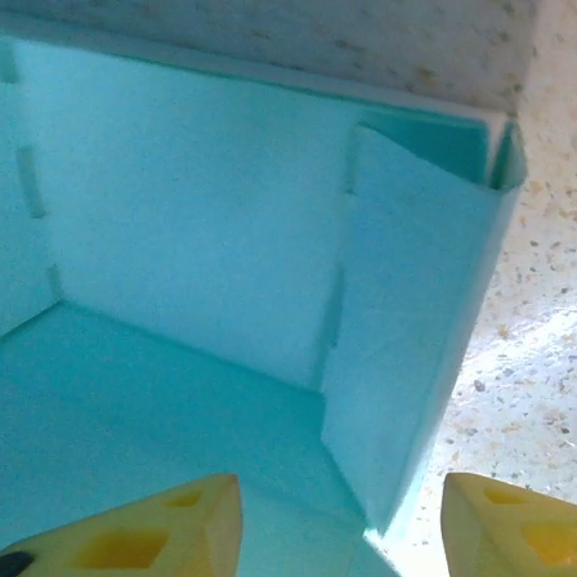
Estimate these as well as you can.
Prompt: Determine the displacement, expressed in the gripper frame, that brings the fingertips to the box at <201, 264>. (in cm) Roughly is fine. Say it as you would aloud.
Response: four centimetres left, one centimetre up, eight centimetres forward

